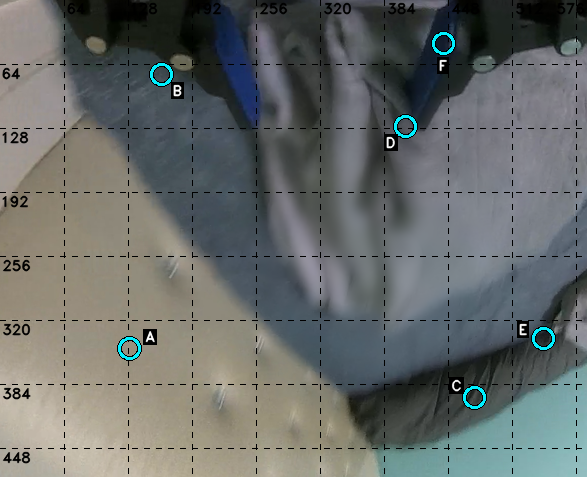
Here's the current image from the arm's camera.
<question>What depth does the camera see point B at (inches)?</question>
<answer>Around 7.3 in.</answer>
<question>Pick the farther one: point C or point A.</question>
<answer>Point C is further.</answer>
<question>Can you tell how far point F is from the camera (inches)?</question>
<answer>Maybe 2.5 in.</answer>
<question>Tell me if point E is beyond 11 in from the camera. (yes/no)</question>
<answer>Yes.</answer>
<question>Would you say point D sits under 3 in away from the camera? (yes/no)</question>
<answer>No.</answer>
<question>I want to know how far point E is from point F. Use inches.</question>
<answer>Straight line: 38.7 in.</answer>
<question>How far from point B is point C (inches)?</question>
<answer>Approximately 37.0 in.</answer>
